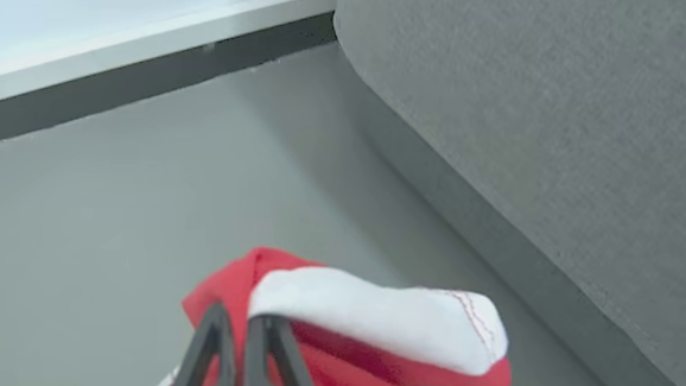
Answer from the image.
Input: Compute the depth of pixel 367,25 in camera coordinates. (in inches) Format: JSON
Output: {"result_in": 16.9}
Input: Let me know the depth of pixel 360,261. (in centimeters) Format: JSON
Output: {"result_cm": 46.8}
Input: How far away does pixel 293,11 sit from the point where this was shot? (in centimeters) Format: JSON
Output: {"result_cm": 59.9}
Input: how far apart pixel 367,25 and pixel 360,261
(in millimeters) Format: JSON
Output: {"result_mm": 171}
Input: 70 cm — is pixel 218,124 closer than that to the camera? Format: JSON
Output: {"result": true}
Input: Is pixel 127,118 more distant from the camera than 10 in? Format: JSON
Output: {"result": true}
